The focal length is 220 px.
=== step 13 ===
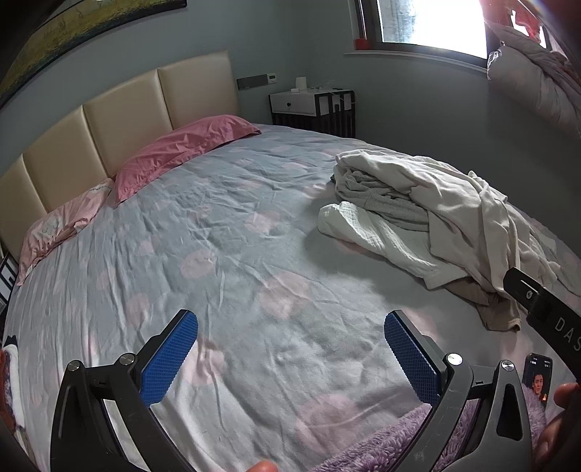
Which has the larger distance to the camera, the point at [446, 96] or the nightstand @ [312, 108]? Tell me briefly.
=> The nightstand @ [312, 108], I'd say.
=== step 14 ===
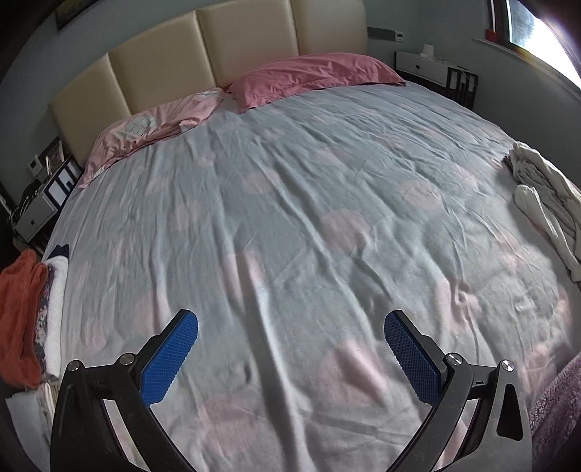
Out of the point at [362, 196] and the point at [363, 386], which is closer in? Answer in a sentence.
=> The nearer one is the point at [363, 386].
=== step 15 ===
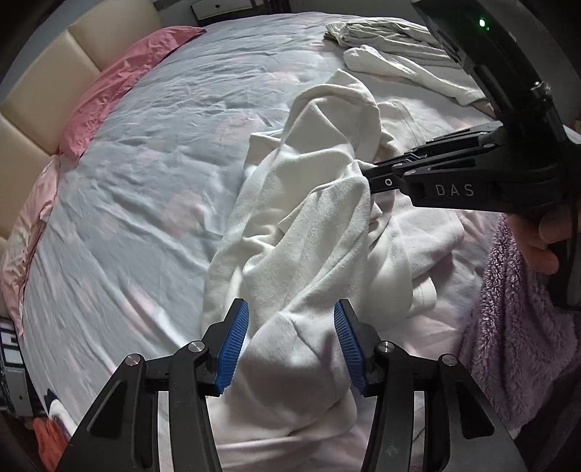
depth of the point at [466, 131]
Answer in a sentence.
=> The depth is 4.1 inches.
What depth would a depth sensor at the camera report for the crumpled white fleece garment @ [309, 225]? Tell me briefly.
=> Maybe 6.1 inches.
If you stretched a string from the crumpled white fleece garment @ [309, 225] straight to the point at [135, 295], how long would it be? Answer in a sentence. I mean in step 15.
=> They're about 10.1 inches apart.
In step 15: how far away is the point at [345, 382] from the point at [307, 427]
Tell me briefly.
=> Around 2.5 inches, point to point.
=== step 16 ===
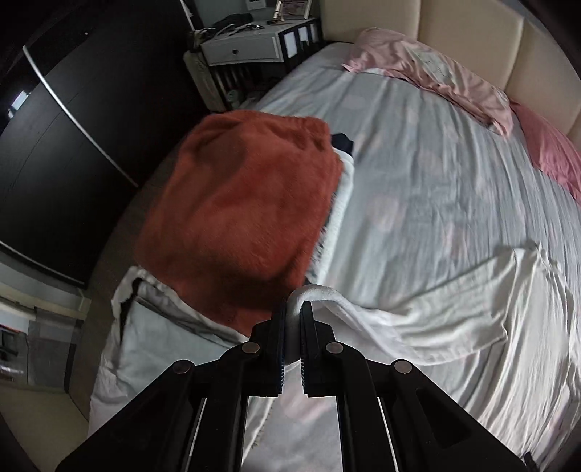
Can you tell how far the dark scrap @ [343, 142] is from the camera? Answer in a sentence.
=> The camera is 15.3 inches from the dark scrap @ [343, 142].
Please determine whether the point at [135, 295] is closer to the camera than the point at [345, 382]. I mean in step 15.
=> Nope.
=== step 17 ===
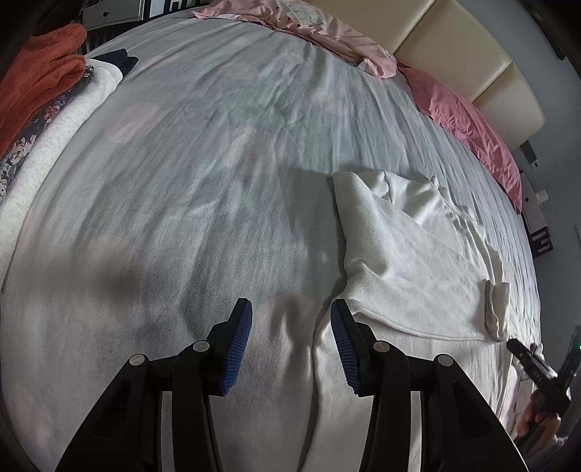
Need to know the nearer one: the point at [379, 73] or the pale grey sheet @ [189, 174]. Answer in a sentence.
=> The pale grey sheet @ [189, 174] is nearer the lens.
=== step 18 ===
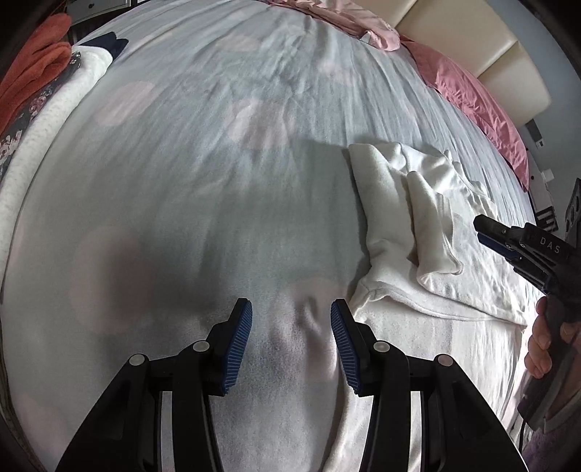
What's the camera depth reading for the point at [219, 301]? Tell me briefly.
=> 5.1 inches or so.
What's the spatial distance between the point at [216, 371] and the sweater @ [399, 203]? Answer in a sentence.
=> The distance is about 7.0 inches.
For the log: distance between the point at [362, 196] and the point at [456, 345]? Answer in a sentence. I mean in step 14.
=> It's about 9.7 inches.
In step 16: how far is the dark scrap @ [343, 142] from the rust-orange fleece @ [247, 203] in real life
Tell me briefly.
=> Looks like 10.3 inches.
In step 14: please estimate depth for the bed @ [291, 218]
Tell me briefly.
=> 12.6 inches or so.
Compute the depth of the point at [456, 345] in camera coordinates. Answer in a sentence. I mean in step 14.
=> It's 6.8 inches away.
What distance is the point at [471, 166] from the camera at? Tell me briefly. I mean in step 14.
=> About 13.3 inches from the camera.
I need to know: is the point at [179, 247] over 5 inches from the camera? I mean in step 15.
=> Yep.
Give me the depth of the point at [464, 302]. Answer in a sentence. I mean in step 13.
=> It's about 9.5 inches away.
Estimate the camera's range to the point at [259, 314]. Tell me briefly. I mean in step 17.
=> Estimated at 6.0 inches.
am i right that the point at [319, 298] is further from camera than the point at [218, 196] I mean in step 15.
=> Nope.
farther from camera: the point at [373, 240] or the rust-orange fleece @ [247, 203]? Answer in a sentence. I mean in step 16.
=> The farther one is the point at [373, 240].
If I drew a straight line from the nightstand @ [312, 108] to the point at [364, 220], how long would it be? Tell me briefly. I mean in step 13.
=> About 46.3 inches, straight-line.
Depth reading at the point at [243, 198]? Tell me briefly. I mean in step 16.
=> Depth: 9.3 inches.
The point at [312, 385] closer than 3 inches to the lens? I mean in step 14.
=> Nope.
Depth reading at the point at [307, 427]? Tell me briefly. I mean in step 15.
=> About 5.6 inches.
